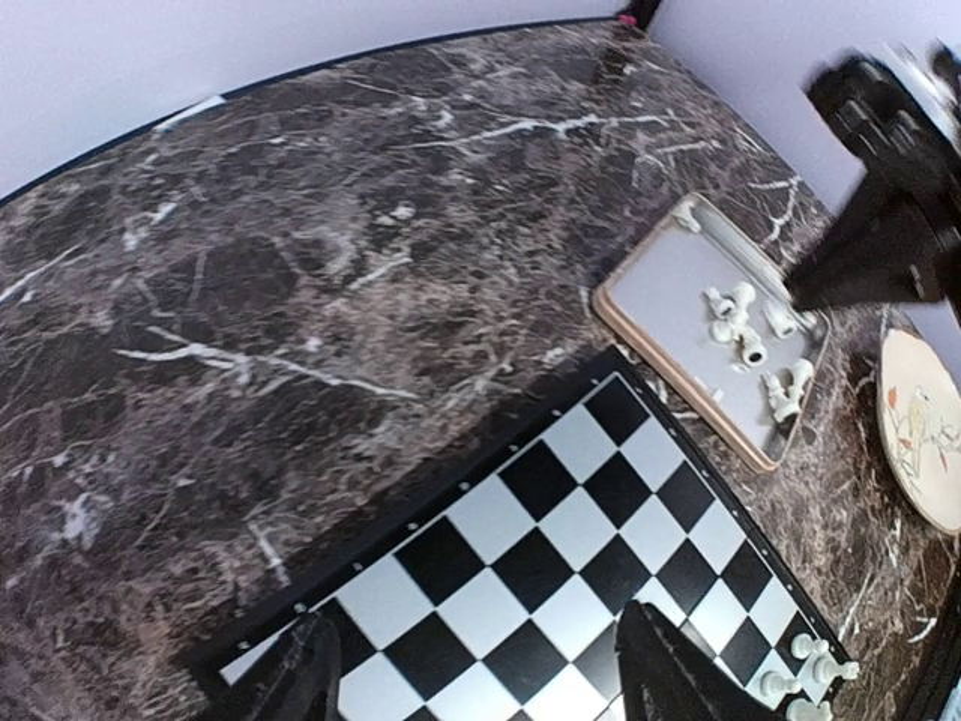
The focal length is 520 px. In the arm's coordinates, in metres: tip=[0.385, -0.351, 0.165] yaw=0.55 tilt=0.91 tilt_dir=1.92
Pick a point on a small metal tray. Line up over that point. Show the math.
Small metal tray: at (652, 301)
Going straight down, the gripper lands at: (402, 619)
Offset right in the picture ≈ 0.163 m
Offset up in the picture ≈ 0.195 m
Picture right, in the arm's axes = (cos(yaw), sin(yaw)) = (cos(0.55), sin(0.55)) = (0.853, 0.523)
Picture up, in the arm's axes = (-sin(yaw), cos(yaw)) = (-0.523, 0.853)
Move = offset right × picture right + offset up × picture up = 0.163 × (0.853, 0.523) + 0.195 × (-0.523, 0.853) = (0.037, 0.252) m
Goal = tip + move = (0.385, -0.351) + (0.037, 0.252) = (0.422, -0.099) m
Length of the move = √(0.037² + 0.252²) = 0.255 m
Already lined up (within 0.02 m)? 0.255 ≥ 0.02, so no
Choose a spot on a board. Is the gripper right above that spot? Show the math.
Board: at (482, 601)
Going straight down, the gripper lands at: (402, 619)
Offset right in the picture ≈ 0.037 m
Offset up in the picture ≈ 0.008 m
Picture right, in the arm's axes = (cos(yaw), sin(yaw)) = (cos(0.55), sin(0.55)) = (0.853, 0.523)
Picture up, in the arm's axes = (-sin(yaw), cos(yaw)) = (-0.523, 0.853)
Move = offset right × picture right + offset up × picture up = 0.037 × (0.853, 0.523) + 0.008 × (-0.523, 0.853) = (0.027, 0.026) m
Goal = tip + move = (0.385, -0.351) + (0.027, 0.026) = (0.412, -0.325) m
Length of the move = √(0.027² + 0.026²) = 0.037 m
Lined up (within 0.02 m)? 0.037 ≥ 0.02, so no
